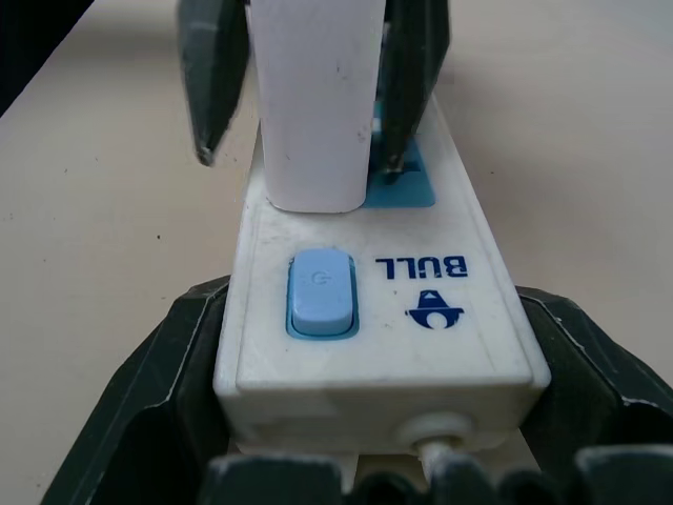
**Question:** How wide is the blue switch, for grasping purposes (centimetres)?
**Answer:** 1.2 cm

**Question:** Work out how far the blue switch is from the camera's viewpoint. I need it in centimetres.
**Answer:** 7.3 cm

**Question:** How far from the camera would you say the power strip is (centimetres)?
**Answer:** 7.3 cm

